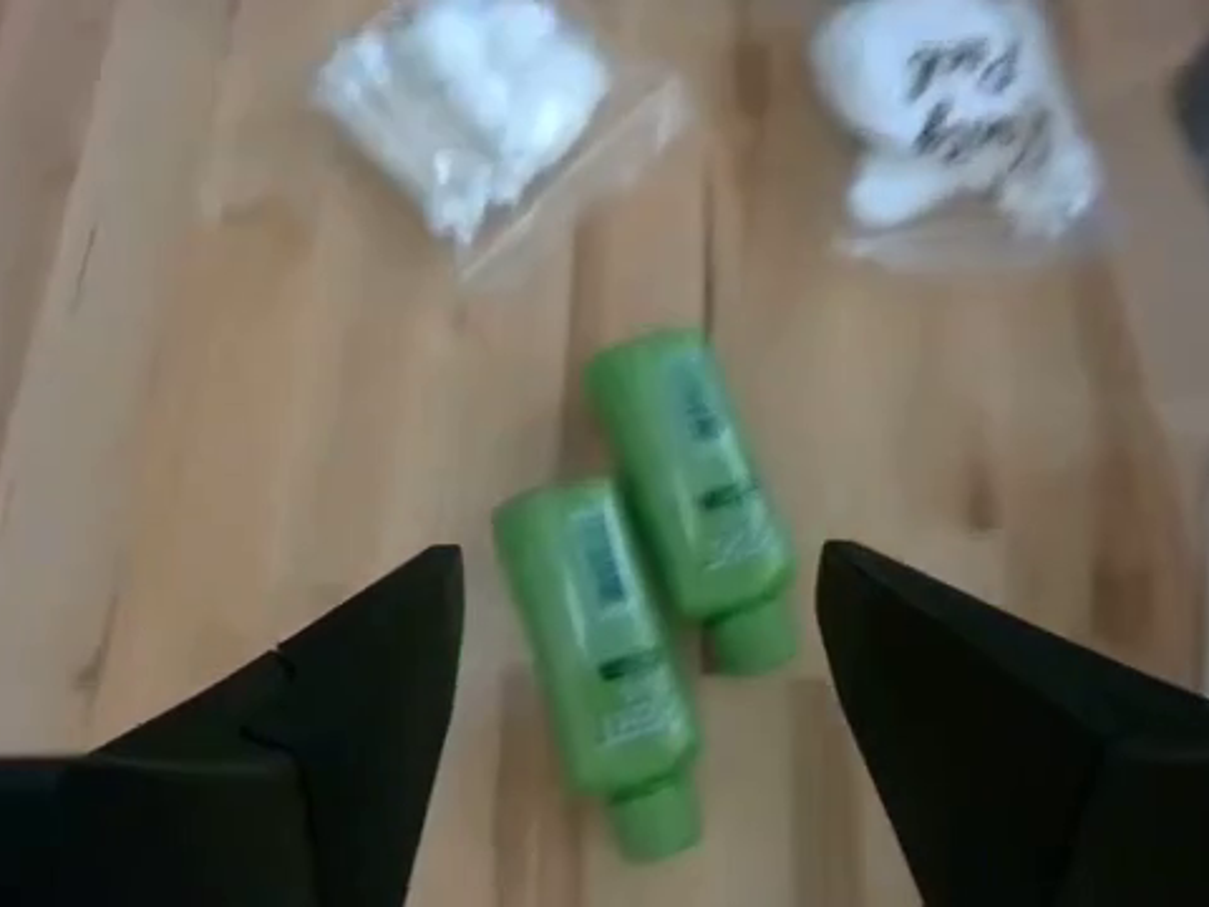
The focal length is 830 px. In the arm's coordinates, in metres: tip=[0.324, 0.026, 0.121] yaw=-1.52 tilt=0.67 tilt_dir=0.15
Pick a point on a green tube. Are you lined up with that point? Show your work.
Green tube: at (580, 590)
Spot straight below the gripper: (654, 649)
Error right in the image ≈ -0.019 m
Error up in the image ≈ 0.015 m
Image right, in the arm's axes = (cos(yaw), sin(yaw)) = (cos(-1.52), sin(-1.52)) = (0.051, -0.999)
Image up, in the arm's axes = (-sin(yaw), cos(yaw)) = (0.999, 0.051)
Move = error right × image right + error up × image up = -0.019 × (0.051, -0.999) + 0.015 × (0.999, 0.051) = (0.014, 0.020) m
New position = tip + move = (0.324, 0.026) + (0.014, 0.020) = (0.338, 0.046) m
Distance to move = √(0.014² + 0.020²) = 0.024 m
Lined up (within 0.02 m)? 0.024 ≥ 0.02, so no
